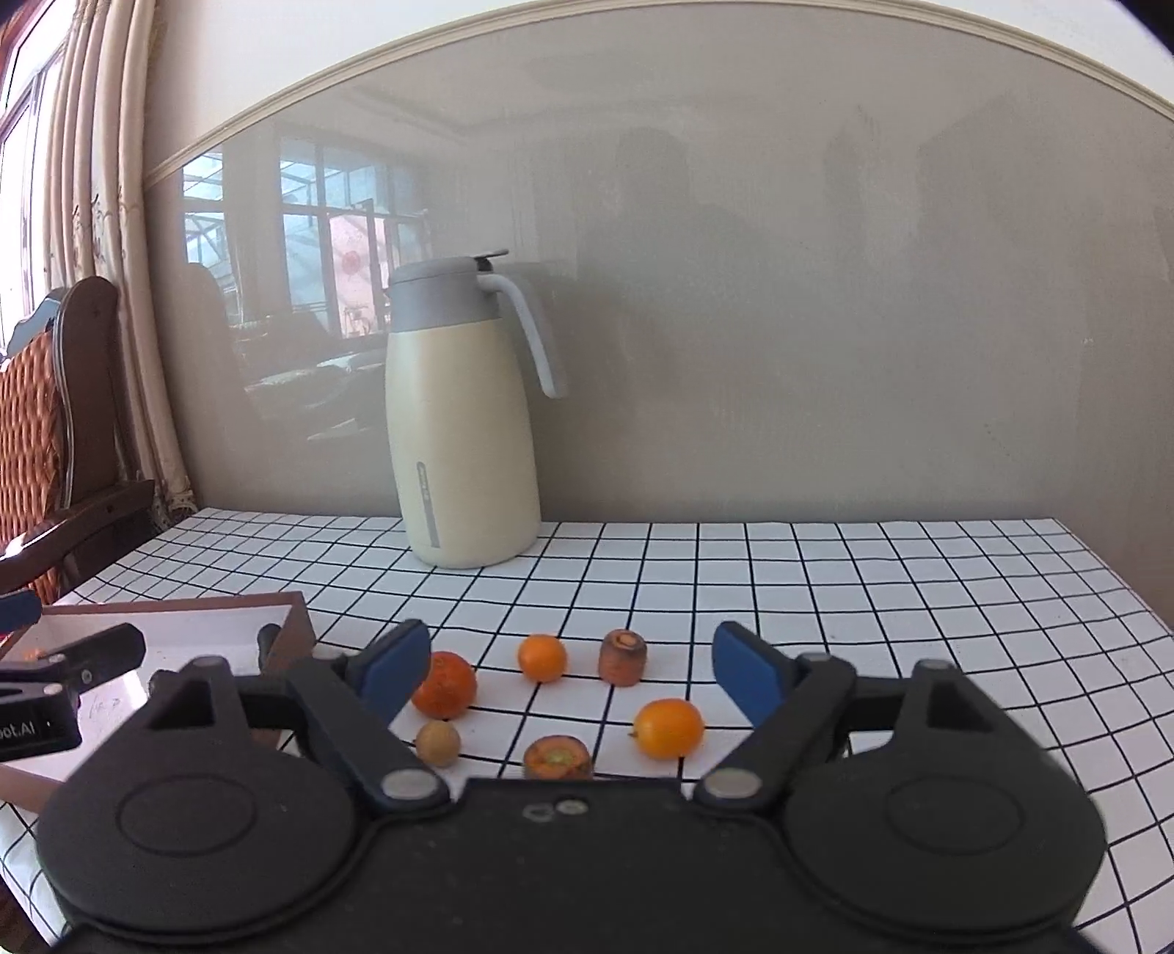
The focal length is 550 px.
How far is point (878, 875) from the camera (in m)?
0.038
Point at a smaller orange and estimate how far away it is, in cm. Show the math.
Location: (540, 654)
Opposite edges: (517, 658), (567, 658)
Apparent size = 567 − 517 = 50 px
Physical size ≈ 3.1 cm
Depth = focal length × physical size / apparent size = 550 × 3.1 / 50 = 34.1 cm
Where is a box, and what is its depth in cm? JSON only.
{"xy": [177, 630], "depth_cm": 36.7}
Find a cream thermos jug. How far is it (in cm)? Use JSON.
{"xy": [458, 419], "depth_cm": 44.6}
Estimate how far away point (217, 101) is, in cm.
51.4
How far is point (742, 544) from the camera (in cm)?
48.6
